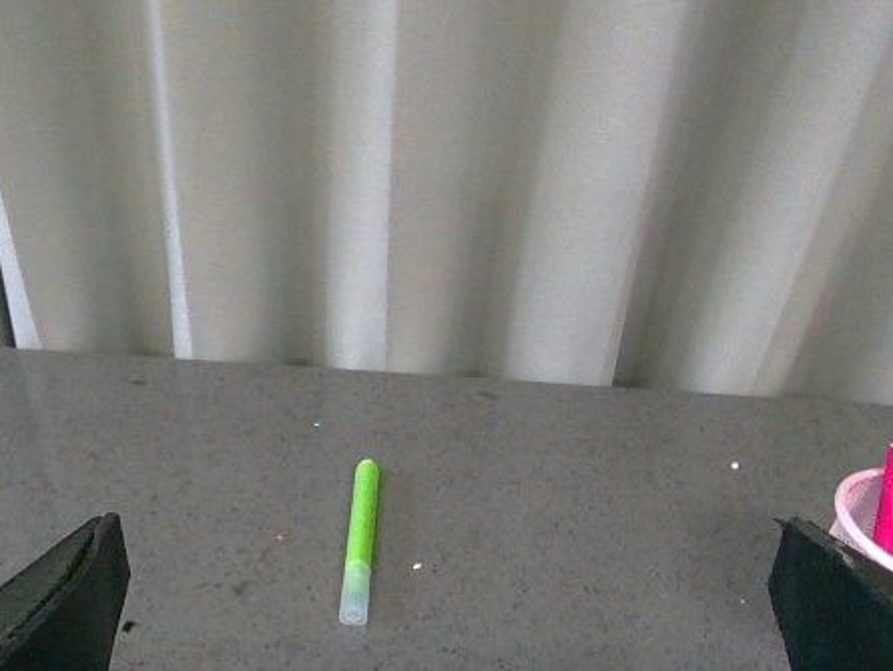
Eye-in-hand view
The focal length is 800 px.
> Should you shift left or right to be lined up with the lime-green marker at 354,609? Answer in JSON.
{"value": "left"}
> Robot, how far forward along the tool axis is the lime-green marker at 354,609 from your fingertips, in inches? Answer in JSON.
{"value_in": 9.6}
